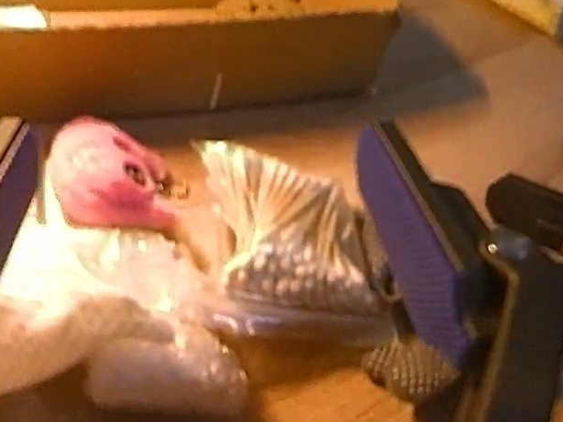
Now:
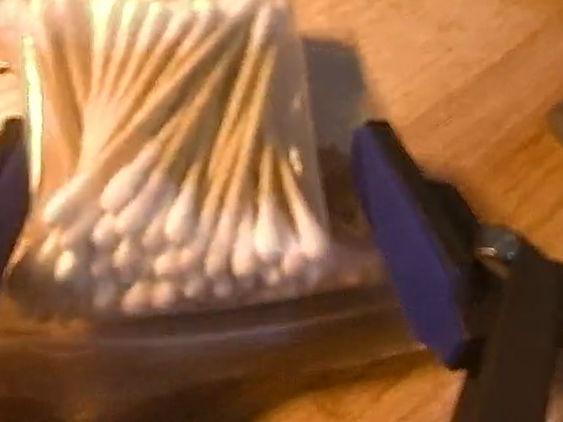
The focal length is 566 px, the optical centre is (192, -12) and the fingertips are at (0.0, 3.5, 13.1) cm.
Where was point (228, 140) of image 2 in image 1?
[322, 232]
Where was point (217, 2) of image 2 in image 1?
[318, 177]
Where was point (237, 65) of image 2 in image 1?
[324, 205]
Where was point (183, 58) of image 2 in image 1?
[304, 196]
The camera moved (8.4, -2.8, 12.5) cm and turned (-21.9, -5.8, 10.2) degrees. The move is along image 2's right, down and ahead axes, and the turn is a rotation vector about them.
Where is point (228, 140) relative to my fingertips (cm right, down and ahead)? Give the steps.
Same point in image 1: (322, 232)
Lens distortion: too large to triangulate
Depth ≈ 10.6 cm
Right of the camera = (x - centre x) × depth / focal length = (228 - 192) × 10.6 / 566 = 0.7 cm
Down from the camera = (y - centre y) × depth / focal length = (140 - (-12)) × 10.6 / 566 = 2.8 cm
From the fingertips = (right, down, depth) - fingertips = (0.7, 2.8, 10.6) - (0.0, 3.5, 13.1) = (0.7, -0.7, -2.5) cm
Between the fingers? maybe
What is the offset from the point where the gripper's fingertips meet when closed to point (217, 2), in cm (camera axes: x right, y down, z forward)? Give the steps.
Same point in image 1: (318, 177)
Lens distortion: too large to triangulate
Depth ≈ 12.3 cm
Right of the camera = (x - centre x) × depth / focal length = (217 - 192) × 12.3 / 566 = 0.5 cm
Down from the camera = (y - centre y) × depth / focal length = (2 - (-12)) × 12.3 / 566 = 0.3 cm
From the fingertips = (right, down, depth) - fingertips = (0.5, 0.3, 12.3) - (0.0, 3.5, 13.1) = (0.5, -3.2, -0.8) cm
Between the fingers? no
